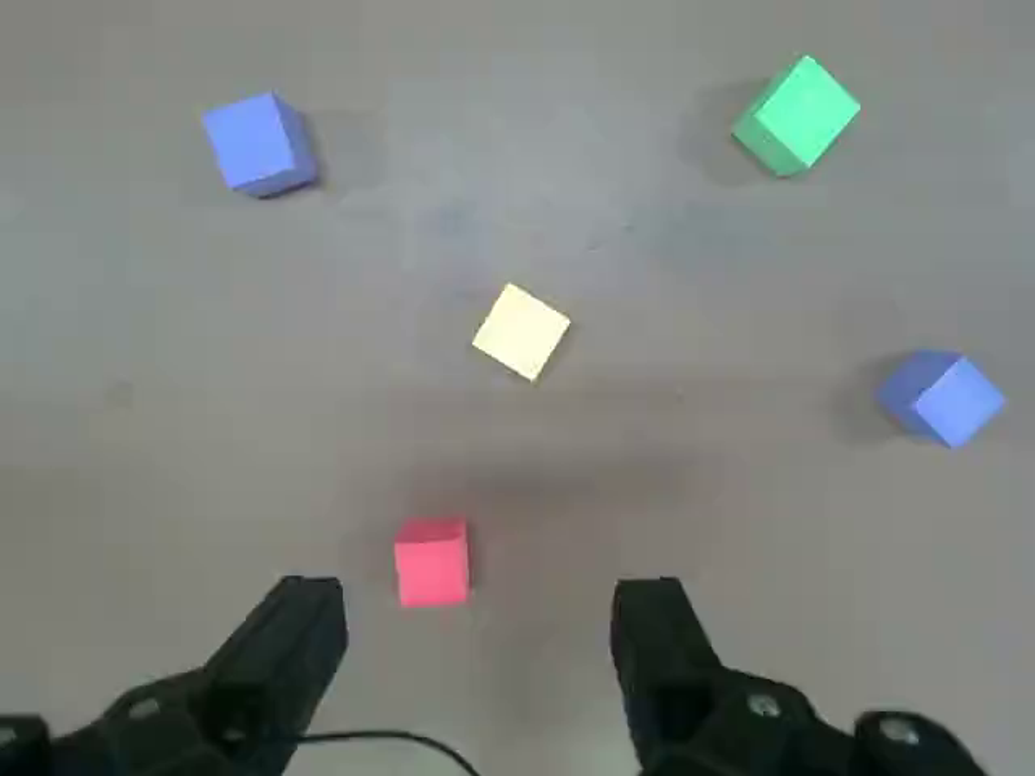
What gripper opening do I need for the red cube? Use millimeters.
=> about 67 millimeters
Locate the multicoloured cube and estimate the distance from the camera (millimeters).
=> not in the image
